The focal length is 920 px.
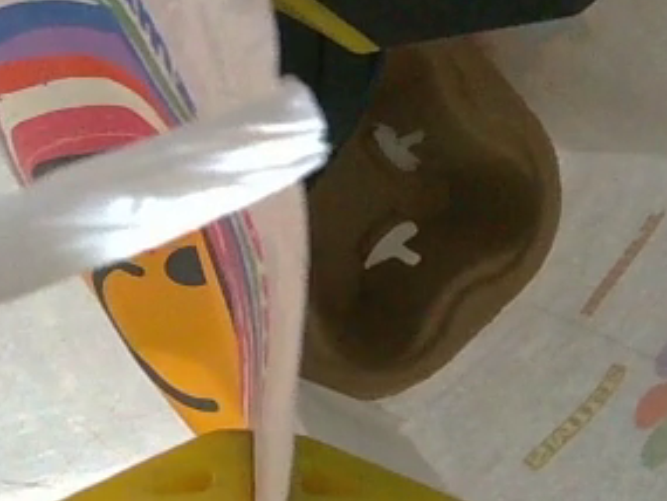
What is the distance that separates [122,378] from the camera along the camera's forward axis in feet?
1.030

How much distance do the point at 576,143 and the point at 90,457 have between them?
0.680ft

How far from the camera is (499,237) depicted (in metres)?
0.291

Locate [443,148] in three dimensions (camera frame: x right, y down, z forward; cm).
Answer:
(3.5, -3.3, 29.5)

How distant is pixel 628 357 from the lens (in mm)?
357

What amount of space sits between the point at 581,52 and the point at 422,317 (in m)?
0.126

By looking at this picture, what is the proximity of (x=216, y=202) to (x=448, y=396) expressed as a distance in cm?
28.0

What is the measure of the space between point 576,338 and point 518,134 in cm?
9.5

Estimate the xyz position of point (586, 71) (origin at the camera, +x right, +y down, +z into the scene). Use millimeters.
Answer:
(93, -67, 344)

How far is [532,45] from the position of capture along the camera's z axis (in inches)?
13.31

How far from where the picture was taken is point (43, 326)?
0.305m

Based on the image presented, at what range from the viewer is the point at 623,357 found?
35.7 cm

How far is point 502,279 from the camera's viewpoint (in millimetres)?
286

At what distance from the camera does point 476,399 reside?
1.127 ft

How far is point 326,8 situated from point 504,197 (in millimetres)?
164

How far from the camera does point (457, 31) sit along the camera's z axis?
13.6cm

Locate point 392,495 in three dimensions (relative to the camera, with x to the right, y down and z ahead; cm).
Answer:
(0.5, 2.0, 8.0)
